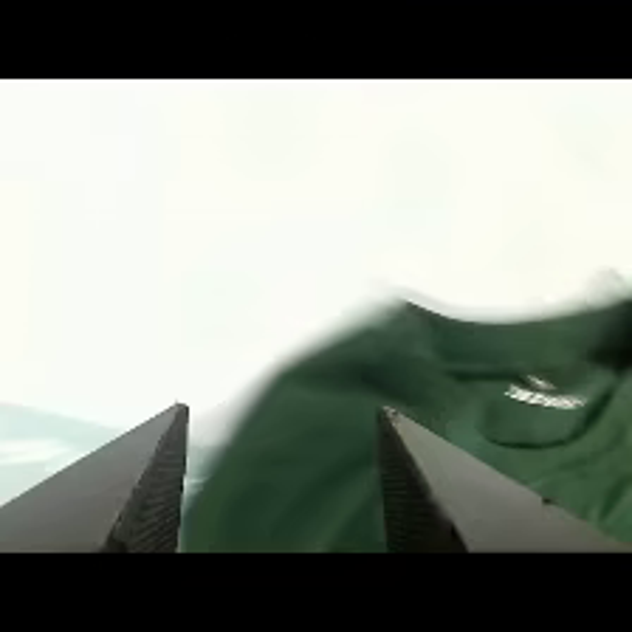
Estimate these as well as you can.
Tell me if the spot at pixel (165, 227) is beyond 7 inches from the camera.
Yes.
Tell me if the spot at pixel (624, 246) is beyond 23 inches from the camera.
No.
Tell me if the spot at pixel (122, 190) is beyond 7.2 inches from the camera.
Yes.
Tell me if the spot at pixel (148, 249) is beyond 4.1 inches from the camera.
Yes.
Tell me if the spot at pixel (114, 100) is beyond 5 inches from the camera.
Yes.
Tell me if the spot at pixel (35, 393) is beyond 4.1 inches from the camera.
Yes.
